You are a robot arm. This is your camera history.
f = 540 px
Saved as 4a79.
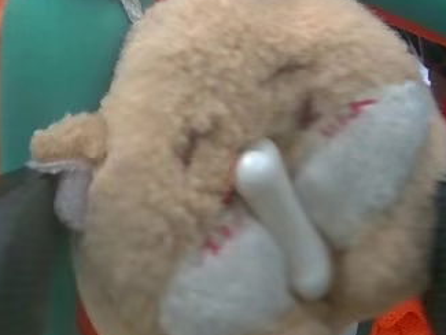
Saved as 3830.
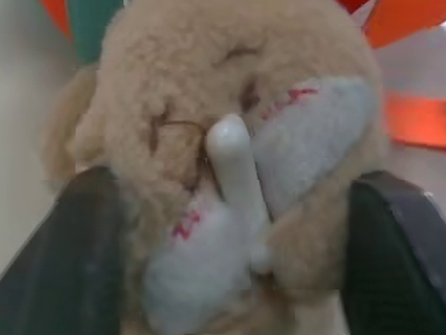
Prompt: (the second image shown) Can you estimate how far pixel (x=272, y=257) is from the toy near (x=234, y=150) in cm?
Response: 1.9 cm

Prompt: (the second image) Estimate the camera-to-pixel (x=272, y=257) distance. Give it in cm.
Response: 9.2 cm

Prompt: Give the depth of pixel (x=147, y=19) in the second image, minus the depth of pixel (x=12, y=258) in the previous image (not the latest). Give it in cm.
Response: 2.6 cm

